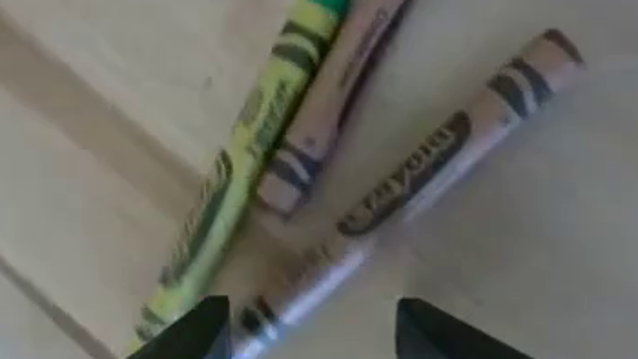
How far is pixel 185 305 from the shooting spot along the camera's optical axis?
0.371 ft

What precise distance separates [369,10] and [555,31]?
31 millimetres

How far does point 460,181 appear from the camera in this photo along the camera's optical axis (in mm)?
108

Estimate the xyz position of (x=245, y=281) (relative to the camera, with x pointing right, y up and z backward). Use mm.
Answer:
(-15, -20, -115)

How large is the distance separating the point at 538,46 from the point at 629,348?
0.055 m

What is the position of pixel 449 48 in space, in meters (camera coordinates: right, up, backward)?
(0.022, 0.023, -0.107)

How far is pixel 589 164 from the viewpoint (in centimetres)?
10.5

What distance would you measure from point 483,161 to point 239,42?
0.163 ft

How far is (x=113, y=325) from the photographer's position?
0.395ft

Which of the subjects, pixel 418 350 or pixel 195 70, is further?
pixel 195 70

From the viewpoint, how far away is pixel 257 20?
11.2 cm

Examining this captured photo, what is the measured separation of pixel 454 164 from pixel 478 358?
0.036m

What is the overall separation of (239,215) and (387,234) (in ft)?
0.092

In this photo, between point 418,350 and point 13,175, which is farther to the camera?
point 13,175

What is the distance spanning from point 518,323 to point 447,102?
0.136 ft

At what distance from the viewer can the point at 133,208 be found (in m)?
0.118

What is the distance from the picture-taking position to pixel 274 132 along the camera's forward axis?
0.108m

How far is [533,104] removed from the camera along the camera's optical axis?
0.336 feet

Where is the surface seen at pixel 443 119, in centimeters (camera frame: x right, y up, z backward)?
(2.2, 1.0, -10.8)

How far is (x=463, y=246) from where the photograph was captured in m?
0.109
